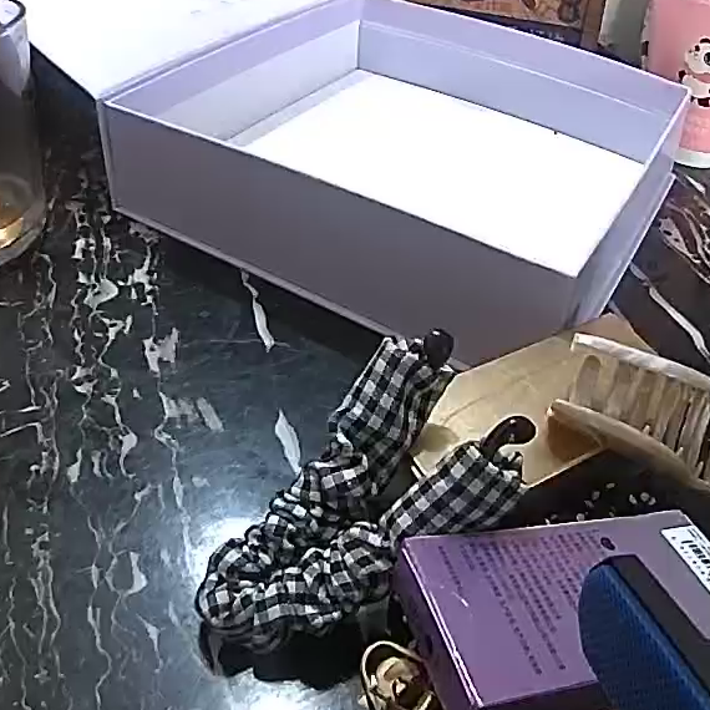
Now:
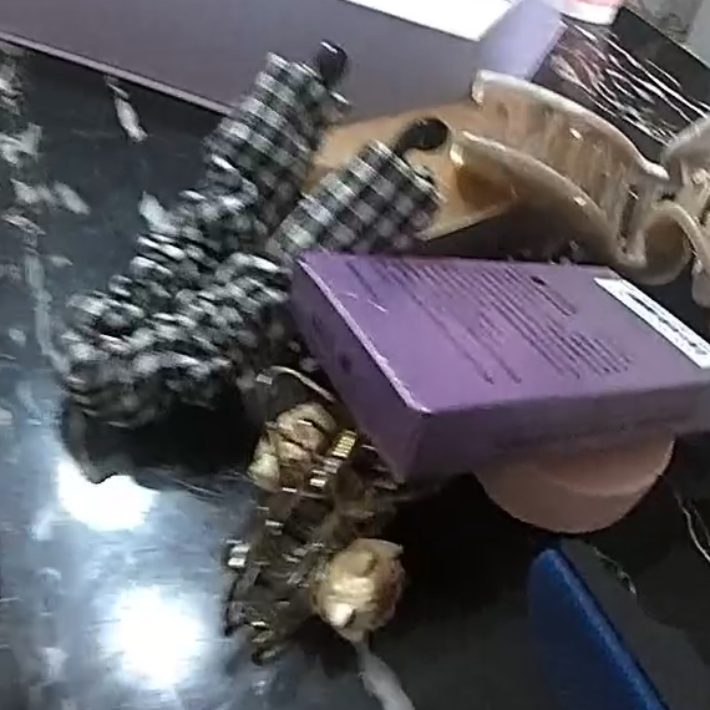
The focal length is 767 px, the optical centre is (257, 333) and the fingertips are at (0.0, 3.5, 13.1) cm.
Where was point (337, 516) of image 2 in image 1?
out of view
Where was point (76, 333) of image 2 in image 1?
[215, 577]
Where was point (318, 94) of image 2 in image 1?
[426, 374]
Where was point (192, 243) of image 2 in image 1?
[314, 504]
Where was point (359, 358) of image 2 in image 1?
[439, 647]
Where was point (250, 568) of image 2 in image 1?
out of view
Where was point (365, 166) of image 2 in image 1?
[458, 465]
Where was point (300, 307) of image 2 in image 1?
[400, 584]
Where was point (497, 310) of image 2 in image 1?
[561, 589]
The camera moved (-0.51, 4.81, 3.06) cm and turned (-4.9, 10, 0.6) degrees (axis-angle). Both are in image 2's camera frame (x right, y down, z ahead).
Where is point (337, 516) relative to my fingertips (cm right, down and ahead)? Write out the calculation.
Same point in image 1: out of view, so can't triangulate
Depth by eye: about 13.4 cm
Right of the camera = (x - centre x) * depth / focal length = (337 - 257) * 13.4 / 767 = 1.4 cm
Down from the camera = (y - centre y) * depth / focal length = (516 - 333) * 13.4 / 767 = 3.2 cm
From the fingertips = (right, down, depth) - fingertips = (1.4, 3.2, 13.4) - (0.0, 3.5, 13.1) = (1.4, -0.3, 0.3) cm
Between the fingers? yes
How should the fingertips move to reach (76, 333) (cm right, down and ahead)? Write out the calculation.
Same point in image 1: (215, 577)
Lens distortion: small
Without the rotation = (215, 577) rotated by (4.9, -10, -0.6) degrees = (83, 513)
Shift in y = 513 - 333 = 180 px
Pixels from centre = 513 - 333 = 180 px
Depth = (focal length * move down - pixels from centre * move ahead) / shift = (767 * 4.81 - 180 * 3.06) / 180 = (3689.27 - 550.8) / 180 = 3138.47 / 180 = 17.4 cm
Right of the camera = (x - centre x) * depth / focal length = (76 - 257) * 17.4 / 767 = -4.1 cm
Down from the camera = (y - centre y) * depth / focal length = (333 - 333) * 17.4 / 767 = 0.0 cm
From the fingertips = (right, down, depth) - fingertips = (-4.1, 0.0, 17.4) - (0.0, 3.5, 13.1) = (-4.1, -3.5, 4.3) cm
Between the fingers? no
